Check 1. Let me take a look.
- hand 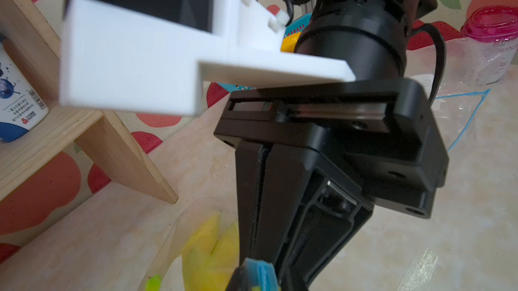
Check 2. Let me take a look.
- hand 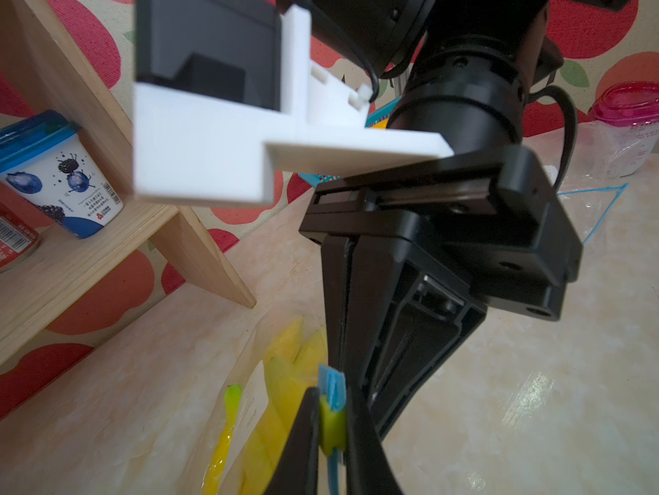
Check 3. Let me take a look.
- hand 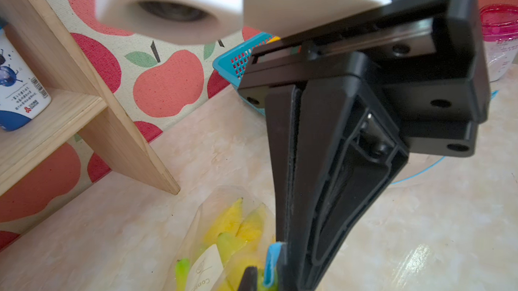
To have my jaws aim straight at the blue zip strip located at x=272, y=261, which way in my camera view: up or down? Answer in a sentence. Per the wrist feed, pointing the jaws at the blue zip strip located at x=272, y=261 needs a move up.
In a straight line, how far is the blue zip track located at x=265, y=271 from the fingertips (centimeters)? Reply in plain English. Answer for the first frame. Straight-line range from the fingertips to the blue zip track located at x=265, y=271: 2.2cm.
